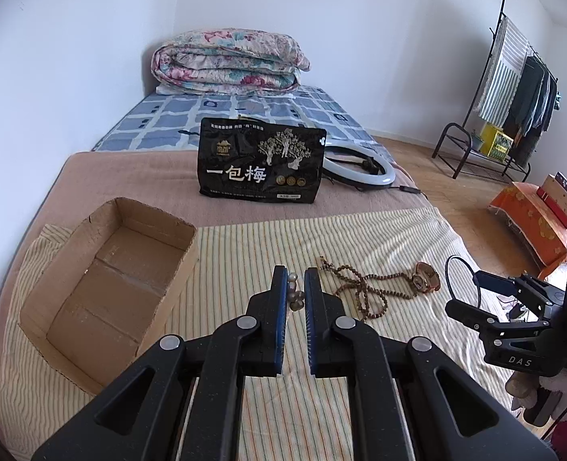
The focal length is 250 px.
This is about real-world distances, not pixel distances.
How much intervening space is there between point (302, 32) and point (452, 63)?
1329 mm

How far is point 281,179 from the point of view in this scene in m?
0.462

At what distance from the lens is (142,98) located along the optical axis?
900 millimetres

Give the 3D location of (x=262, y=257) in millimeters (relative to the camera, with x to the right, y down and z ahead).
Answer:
(-34, 43, 385)

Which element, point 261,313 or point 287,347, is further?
point 287,347

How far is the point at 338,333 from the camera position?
0.076 metres

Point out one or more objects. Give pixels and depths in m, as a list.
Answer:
- open cardboard box (104, 279): 0.288 m

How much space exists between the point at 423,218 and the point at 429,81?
1752 mm

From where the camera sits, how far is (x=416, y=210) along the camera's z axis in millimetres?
549

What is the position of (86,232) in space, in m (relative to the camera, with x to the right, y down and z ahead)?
(-0.294, 0.010, 0.283)

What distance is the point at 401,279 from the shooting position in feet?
1.293

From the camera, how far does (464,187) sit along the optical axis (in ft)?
5.014

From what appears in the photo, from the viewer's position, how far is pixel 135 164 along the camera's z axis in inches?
19.55

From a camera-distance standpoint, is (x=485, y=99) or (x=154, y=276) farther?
(x=485, y=99)

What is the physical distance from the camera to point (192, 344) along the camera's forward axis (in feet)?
0.241

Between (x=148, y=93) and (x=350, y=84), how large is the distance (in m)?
1.335

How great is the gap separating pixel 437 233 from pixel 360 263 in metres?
0.251

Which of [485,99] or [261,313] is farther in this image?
[485,99]
